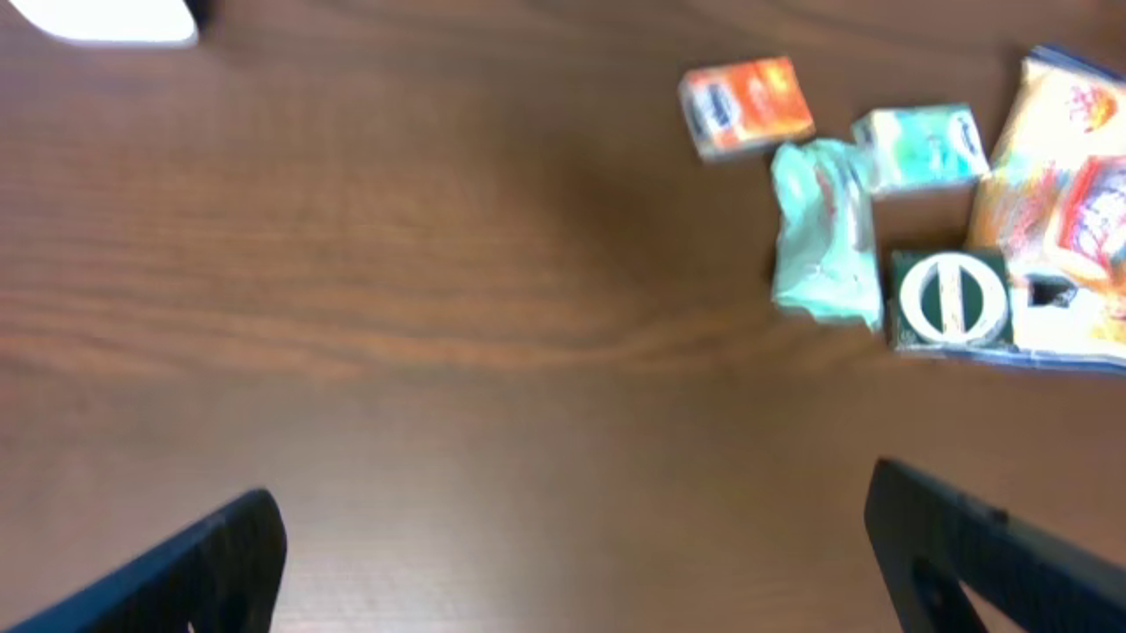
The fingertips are 25.0 cm off the table.
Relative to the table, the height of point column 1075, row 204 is 4.6 cm.
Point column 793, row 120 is 2.4 cm above the table.
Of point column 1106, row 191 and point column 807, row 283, point column 1106, row 191 is higher.
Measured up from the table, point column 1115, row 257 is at 5.1 cm.
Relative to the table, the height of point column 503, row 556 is 0.0 cm.
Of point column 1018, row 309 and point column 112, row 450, point column 1018, row 309 is higher.
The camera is 34.8 cm above the table.
